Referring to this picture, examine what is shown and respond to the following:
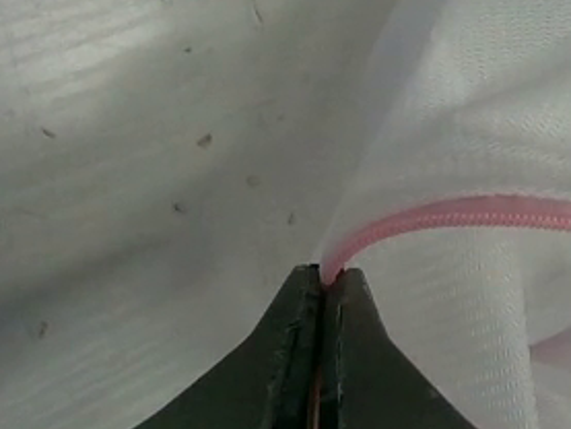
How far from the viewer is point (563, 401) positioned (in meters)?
0.203

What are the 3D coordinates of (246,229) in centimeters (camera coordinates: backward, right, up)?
(-19.0, -0.9, -0.3)

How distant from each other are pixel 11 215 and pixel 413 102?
80mm

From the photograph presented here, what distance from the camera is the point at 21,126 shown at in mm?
156

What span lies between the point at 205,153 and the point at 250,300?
0.129 ft

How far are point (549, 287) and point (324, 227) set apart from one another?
2.46 inches

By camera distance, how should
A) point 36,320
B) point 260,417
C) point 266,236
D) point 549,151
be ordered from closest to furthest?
point 260,417 < point 549,151 < point 36,320 < point 266,236

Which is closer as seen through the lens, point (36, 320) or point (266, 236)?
point (36, 320)

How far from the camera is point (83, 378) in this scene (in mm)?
179

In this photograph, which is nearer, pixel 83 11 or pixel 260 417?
pixel 260 417

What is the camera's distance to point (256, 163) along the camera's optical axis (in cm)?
18.6

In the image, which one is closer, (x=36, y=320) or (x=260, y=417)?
(x=260, y=417)

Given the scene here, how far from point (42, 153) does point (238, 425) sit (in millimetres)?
93

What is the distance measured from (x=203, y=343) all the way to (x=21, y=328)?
4.2 centimetres

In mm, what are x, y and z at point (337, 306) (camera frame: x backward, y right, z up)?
(-123, 8, -14)

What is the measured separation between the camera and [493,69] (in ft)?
0.521

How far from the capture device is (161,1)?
0.532 ft

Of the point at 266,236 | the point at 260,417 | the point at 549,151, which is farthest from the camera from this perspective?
the point at 266,236

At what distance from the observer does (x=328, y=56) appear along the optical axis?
18.8 centimetres

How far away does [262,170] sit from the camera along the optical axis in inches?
7.39

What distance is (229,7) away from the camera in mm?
170

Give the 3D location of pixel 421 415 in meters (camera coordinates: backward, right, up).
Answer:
(-0.083, 0.014, -0.020)
